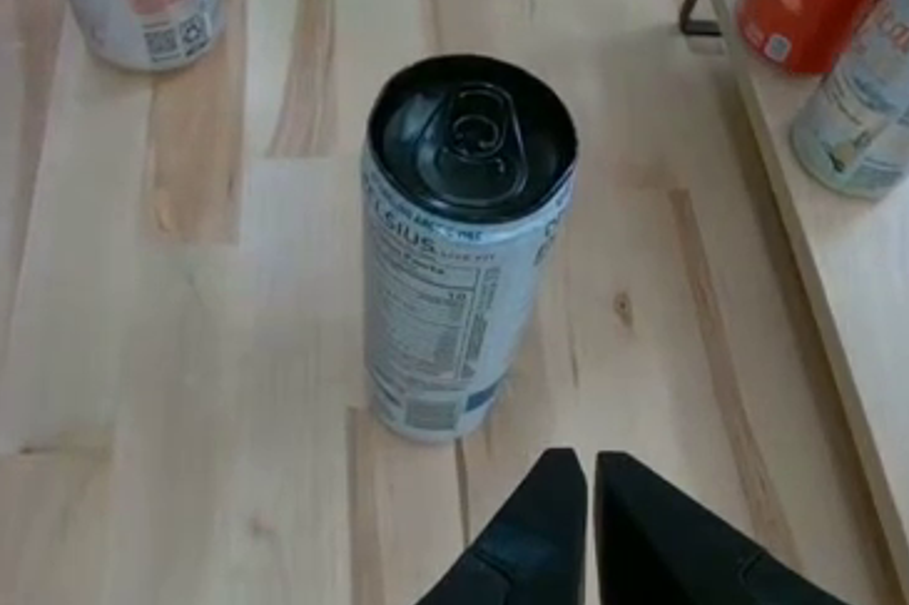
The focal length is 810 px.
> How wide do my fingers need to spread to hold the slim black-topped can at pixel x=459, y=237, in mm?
About 52 millimetres, judging by the image.
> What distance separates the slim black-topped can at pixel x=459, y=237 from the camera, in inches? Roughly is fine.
Maybe 8 inches.
